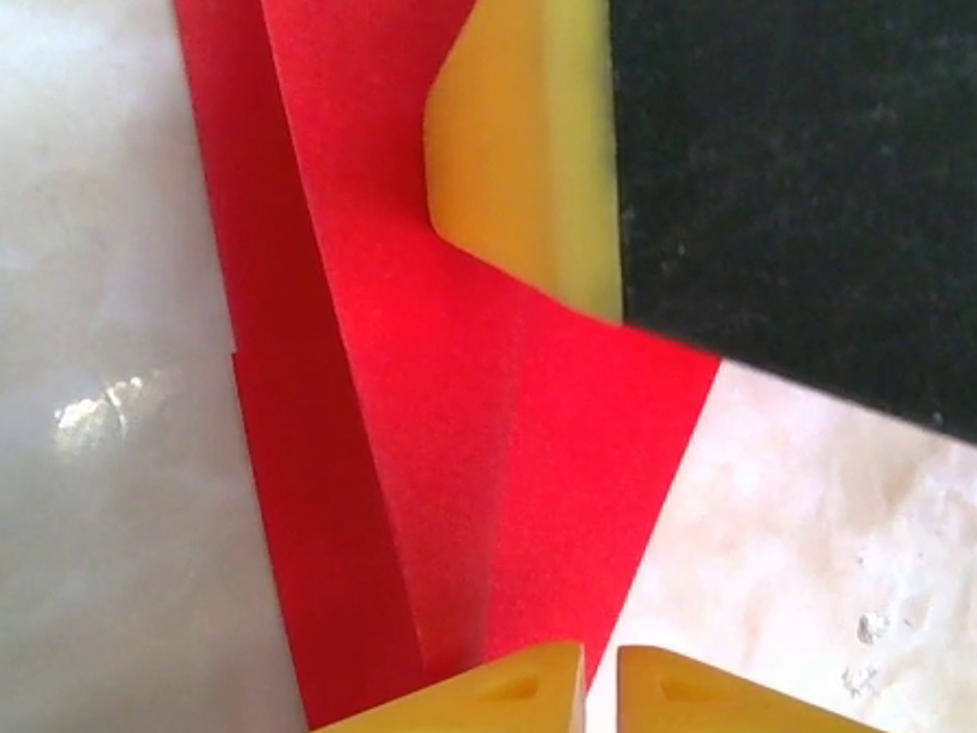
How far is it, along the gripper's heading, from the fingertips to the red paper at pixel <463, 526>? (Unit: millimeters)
Something like 24 mm.
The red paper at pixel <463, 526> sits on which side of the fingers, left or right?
Looks like left.
